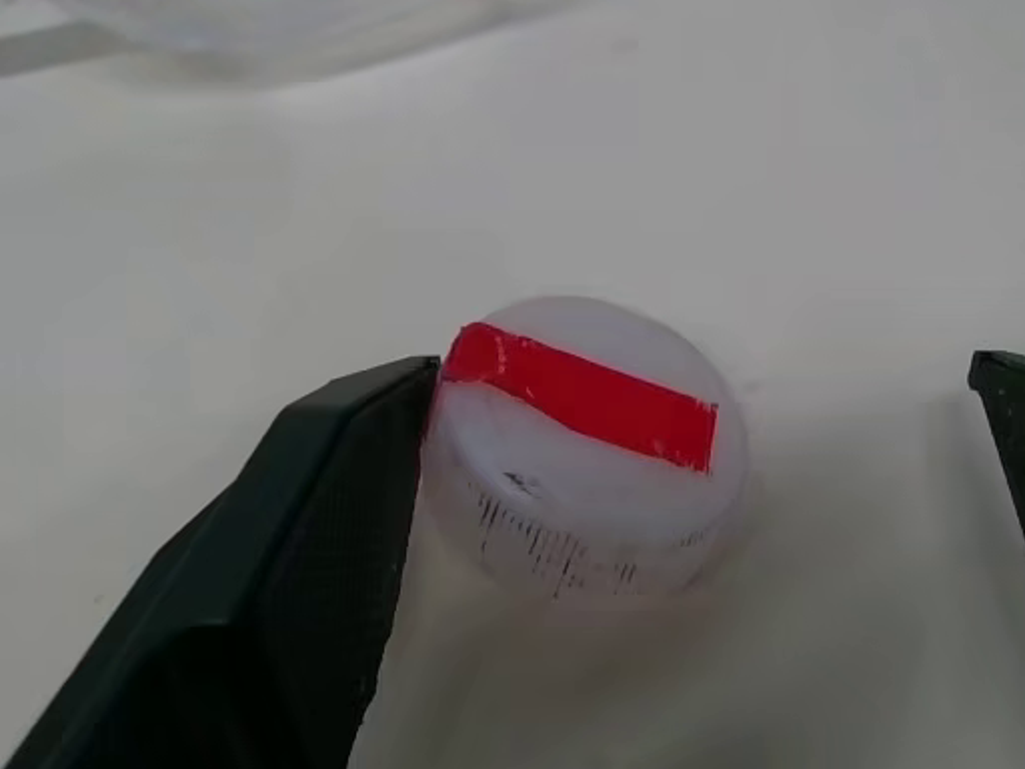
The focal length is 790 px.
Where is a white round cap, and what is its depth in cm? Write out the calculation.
Position in the image: (587, 441)
Edges: (431, 418), (745, 493)
Size in the image = √((745 - 431)² + (493 - 418)²) = 323 px
Real size ≈ 3.7 cm
Depth = focal length × real size / size in the image = 790 × 3.7 / 323 = 9.0 cm
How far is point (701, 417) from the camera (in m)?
0.092
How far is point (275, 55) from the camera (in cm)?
18.1
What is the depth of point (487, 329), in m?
0.094
